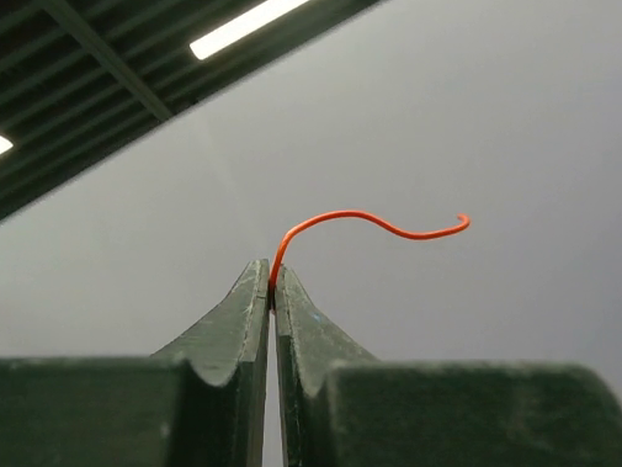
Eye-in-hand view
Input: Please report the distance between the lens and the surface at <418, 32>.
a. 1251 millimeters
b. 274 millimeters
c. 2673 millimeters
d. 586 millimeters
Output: d. 586 millimeters
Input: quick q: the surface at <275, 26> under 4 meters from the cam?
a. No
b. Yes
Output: b. Yes
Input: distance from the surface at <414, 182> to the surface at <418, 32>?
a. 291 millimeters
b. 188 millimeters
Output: b. 188 millimeters
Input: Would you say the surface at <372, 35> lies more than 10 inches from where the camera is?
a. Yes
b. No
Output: a. Yes
